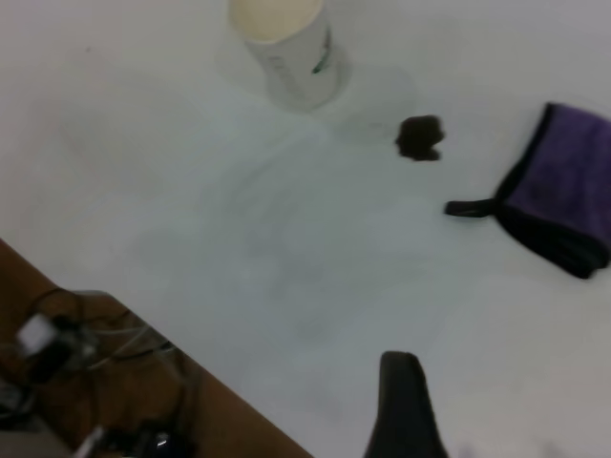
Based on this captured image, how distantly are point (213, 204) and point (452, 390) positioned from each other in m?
0.274

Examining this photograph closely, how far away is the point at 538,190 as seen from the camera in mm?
463

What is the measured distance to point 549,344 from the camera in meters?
0.437

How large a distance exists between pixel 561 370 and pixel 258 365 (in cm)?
23.5

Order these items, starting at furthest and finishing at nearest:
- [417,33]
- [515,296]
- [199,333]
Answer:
[417,33] > [199,333] > [515,296]

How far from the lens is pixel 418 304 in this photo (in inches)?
18.62

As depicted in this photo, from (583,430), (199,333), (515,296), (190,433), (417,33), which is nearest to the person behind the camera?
(583,430)

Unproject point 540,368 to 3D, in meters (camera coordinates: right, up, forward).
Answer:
(0.177, -0.100, 0.432)

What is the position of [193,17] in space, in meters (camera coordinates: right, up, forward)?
(-0.119, 0.242, 0.653)

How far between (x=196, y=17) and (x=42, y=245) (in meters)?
0.298

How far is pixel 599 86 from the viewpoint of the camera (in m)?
0.502

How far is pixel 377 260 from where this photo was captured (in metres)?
0.496

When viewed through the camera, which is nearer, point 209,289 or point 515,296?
point 515,296

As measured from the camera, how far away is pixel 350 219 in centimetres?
51.6

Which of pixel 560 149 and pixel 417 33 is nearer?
pixel 560 149

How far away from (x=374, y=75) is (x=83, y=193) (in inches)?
12.58

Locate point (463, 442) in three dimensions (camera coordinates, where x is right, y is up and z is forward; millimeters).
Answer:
(119, -153, 428)

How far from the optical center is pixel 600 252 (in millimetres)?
430

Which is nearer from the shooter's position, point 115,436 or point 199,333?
point 199,333

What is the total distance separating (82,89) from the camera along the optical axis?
65.8cm

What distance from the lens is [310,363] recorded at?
0.479 meters

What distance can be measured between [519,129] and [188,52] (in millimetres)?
355

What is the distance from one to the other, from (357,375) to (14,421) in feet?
4.527
